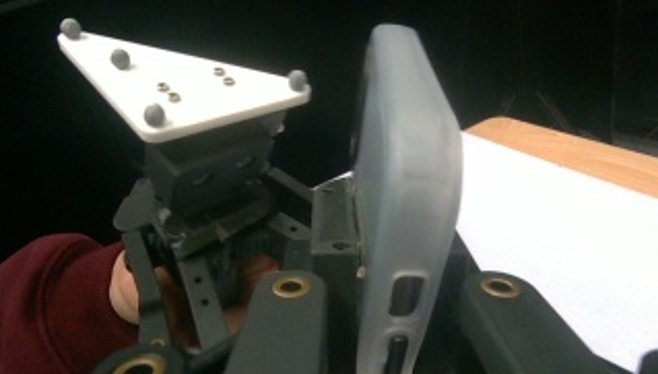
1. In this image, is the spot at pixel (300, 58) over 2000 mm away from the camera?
no
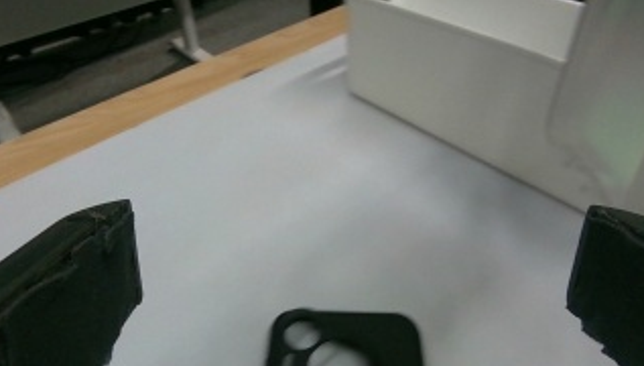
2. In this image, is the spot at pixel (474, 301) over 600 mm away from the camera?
no
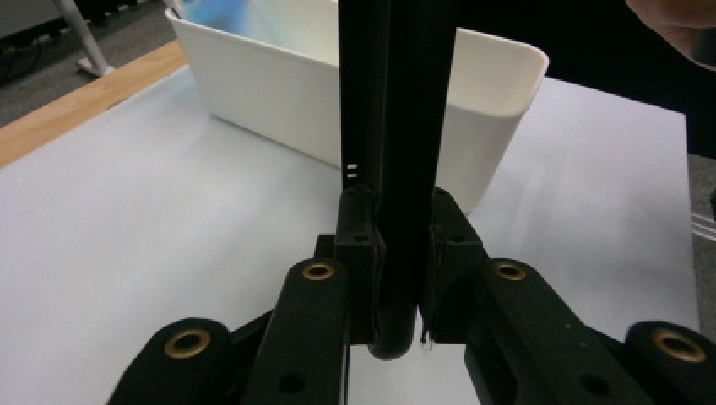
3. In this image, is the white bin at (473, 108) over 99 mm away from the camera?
yes
